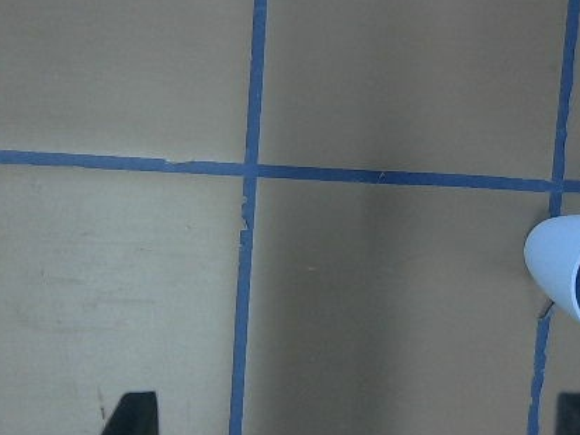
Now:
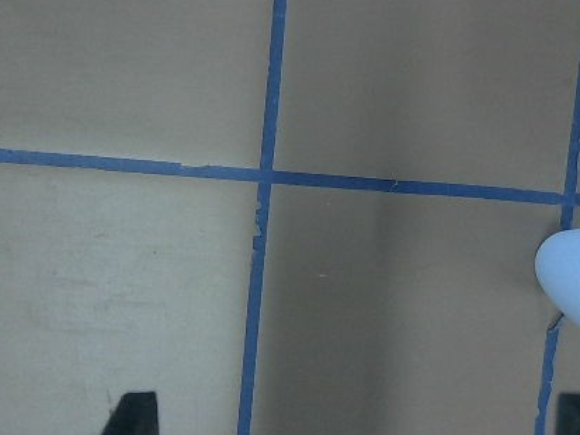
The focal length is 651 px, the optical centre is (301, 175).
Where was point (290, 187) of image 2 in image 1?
[276, 180]
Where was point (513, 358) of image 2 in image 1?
[504, 347]
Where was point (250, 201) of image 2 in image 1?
[236, 195]
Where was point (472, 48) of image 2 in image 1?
[455, 37]
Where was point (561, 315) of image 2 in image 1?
[551, 302]
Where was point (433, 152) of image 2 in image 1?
[418, 142]
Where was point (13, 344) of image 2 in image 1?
[3, 344]
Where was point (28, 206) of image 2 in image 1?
[14, 206]
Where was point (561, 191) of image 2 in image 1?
[549, 178]
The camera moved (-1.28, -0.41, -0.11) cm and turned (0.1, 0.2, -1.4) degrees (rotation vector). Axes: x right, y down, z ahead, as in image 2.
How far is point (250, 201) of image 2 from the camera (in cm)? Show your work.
In image 1: (236, 195)
Lens distortion: small
Without the rotation = (236, 195) rotated by (-0.1, -0.2, 1.4) degrees = (233, 195)
Shift in x = 233 - 250 = -17 px
Pixels from centre = 233 - 301 = -68 px
Depth = (focal length × move right - pixels from centre × move ahead) / shift = (651 × (-1.28) - (-68) × (-0.11)) / (-17) = (-833.28 - 7.48) / (-17) = -840.76 / (-17) = 49.5 cm
